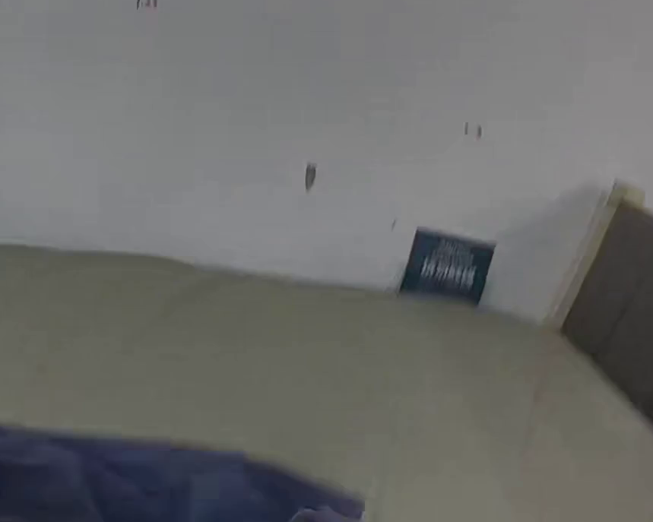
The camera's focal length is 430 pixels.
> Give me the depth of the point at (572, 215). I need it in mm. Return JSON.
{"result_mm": 832}
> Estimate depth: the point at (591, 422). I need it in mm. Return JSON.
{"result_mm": 505}
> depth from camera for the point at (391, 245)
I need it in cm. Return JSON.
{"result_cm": 84}
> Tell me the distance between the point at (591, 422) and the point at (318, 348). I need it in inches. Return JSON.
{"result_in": 16}
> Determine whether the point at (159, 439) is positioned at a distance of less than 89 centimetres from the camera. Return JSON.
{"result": true}
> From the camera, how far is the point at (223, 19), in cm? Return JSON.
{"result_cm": 66}
